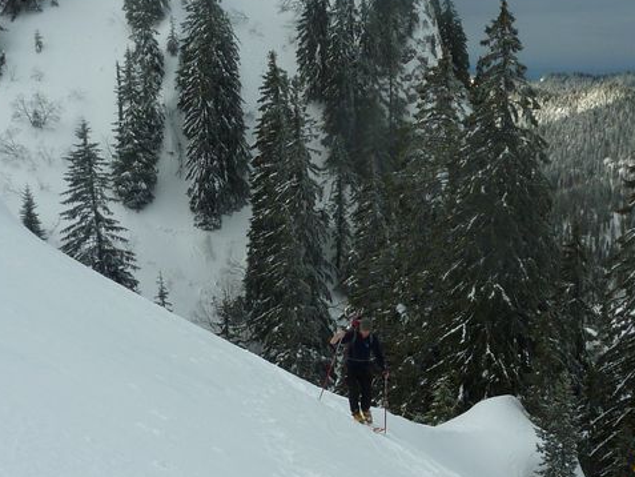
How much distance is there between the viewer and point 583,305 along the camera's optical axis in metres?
32.3

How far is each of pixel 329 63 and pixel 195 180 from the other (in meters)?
14.9

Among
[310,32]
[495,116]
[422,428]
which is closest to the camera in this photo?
[422,428]

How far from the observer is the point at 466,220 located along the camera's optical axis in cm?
2268

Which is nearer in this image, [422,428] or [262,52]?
[422,428]

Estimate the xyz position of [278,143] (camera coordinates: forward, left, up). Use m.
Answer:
(38.58, 1.91, 5.15)

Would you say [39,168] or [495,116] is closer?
[495,116]

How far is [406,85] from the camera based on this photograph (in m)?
61.5

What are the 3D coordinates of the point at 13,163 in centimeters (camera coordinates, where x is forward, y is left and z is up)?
(5407, 2173, 542)

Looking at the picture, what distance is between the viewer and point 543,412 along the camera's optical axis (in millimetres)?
21319

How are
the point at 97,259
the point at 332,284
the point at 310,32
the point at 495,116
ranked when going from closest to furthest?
the point at 495,116, the point at 97,259, the point at 332,284, the point at 310,32

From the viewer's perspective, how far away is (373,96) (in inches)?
2281

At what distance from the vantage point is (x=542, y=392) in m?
23.2

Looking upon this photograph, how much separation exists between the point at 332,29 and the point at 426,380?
42284 mm

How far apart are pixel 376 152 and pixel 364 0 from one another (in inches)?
660

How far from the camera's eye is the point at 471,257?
22653 mm

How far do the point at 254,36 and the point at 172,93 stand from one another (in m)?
10.0

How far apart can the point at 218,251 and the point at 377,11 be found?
2585 cm

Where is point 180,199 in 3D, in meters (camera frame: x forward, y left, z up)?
(55.87, 10.32, 3.00)

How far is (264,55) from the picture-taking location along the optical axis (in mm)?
62169

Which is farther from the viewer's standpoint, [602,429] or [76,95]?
[76,95]

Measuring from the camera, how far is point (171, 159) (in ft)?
187

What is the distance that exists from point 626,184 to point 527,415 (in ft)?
26.2
